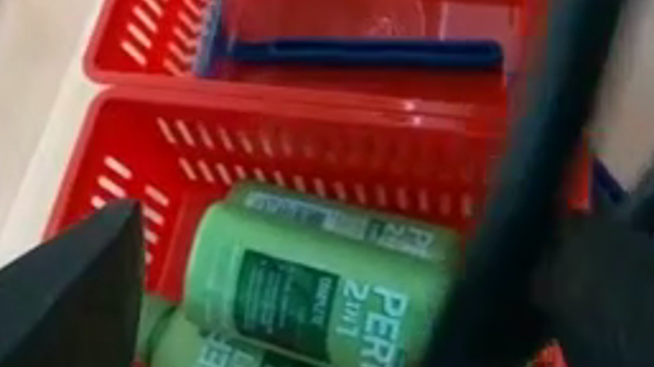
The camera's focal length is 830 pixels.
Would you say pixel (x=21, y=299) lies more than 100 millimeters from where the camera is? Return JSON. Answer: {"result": false}
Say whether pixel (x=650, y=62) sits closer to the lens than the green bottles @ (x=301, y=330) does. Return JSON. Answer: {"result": false}
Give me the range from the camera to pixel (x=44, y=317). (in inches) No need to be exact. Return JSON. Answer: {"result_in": 3}
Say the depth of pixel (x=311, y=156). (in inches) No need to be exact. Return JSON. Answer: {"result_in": 10}
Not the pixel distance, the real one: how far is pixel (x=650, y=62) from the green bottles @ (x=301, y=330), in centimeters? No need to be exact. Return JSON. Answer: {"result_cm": 15}
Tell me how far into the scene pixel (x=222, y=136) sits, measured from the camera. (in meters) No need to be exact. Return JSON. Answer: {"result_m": 0.26}
